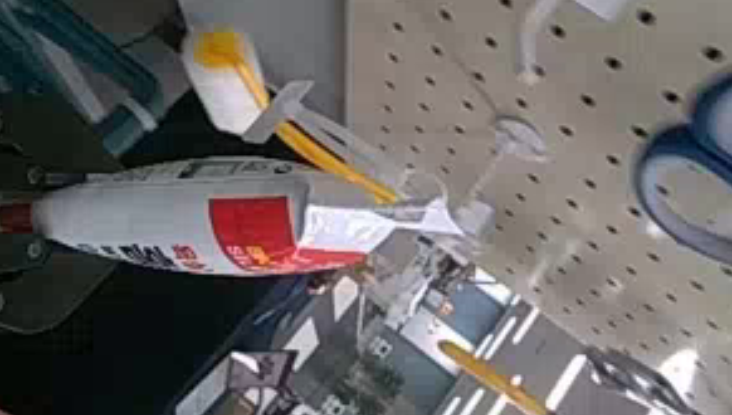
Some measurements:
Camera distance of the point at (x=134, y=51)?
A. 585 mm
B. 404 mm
A
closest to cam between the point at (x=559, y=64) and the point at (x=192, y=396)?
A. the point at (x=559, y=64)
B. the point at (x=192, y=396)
A
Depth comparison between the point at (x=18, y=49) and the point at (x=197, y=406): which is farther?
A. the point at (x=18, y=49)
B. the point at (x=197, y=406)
B
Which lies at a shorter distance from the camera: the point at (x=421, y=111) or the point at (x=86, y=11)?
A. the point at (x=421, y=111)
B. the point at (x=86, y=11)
A
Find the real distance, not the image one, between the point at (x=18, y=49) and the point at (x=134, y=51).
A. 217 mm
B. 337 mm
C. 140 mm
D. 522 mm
A
